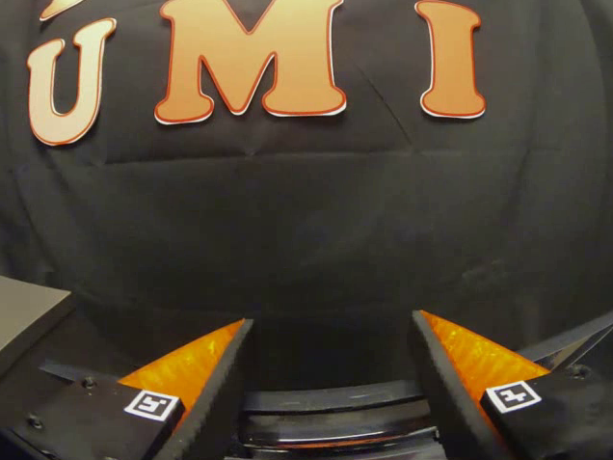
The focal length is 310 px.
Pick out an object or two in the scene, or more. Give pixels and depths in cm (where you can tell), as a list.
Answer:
- black cloth wall (323, 226): 61.1 cm
- washing machine (333, 404)

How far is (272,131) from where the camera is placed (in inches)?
21.41

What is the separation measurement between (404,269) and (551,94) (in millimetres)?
638

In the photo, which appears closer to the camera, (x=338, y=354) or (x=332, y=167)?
(x=332, y=167)

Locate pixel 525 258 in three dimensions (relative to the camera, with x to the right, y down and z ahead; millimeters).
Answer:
(573, 109, 670)

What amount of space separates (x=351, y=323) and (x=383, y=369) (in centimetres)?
22.7

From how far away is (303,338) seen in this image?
702 millimetres

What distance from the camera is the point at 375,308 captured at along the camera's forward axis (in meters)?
0.683

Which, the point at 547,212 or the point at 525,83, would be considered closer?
the point at 525,83

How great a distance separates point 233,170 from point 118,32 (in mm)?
469

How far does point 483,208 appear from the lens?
617 millimetres

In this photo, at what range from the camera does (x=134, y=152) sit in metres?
0.542

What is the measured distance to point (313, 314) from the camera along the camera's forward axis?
67.9 centimetres

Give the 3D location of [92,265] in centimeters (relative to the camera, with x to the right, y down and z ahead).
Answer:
(-53.2, 12.1, 62.8)

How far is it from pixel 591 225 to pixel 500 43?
2.212 feet

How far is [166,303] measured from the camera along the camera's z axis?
660 millimetres

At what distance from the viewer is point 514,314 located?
0.733m
